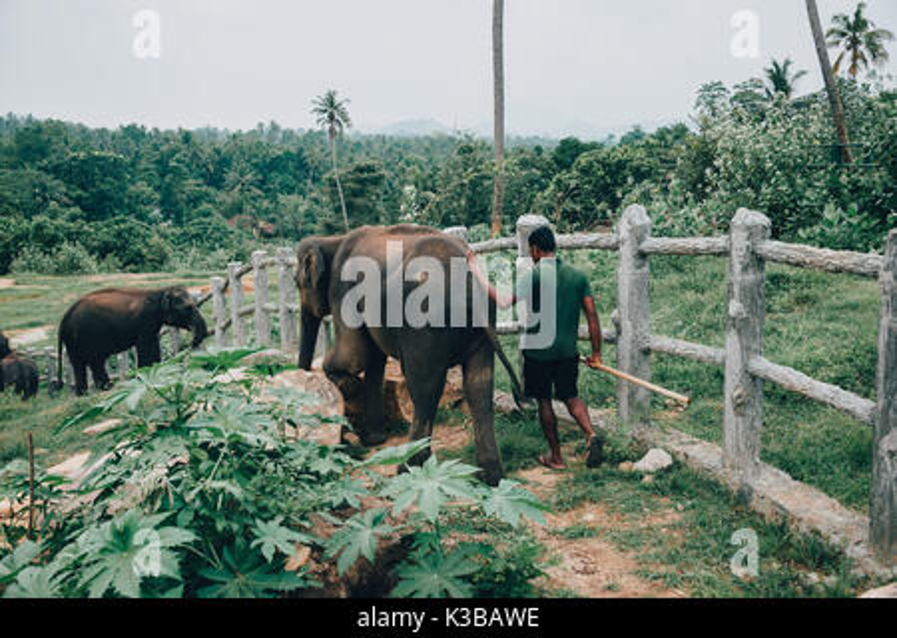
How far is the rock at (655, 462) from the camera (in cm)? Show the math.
Endpoints: (632, 469), (671, 455)
Actual size ≈ 30.4 cm
Size in pixels = √((671 − 632)² + (469 − 455)²) = 41 px
Focal length ≈ 710 px
Distance from the camera = focal length × actual size ÷ size in pixels = 710 × 30.4 ÷ 41 = 526.4 cm
